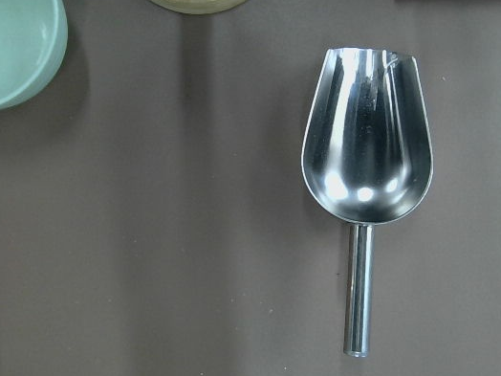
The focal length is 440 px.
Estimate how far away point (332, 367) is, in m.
0.37
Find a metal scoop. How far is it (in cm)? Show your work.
Location: (368, 156)
Edge pixels: (367, 49), (367, 352)
Span in pixels = 352 - 49 = 303 px
True span ≈ 23.4 cm
Distance from the camera = focal length * true span / span in pixels = 440 * 23.4 / 303 = 34.0 cm
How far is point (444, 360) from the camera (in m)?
0.37
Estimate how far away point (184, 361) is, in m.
0.37
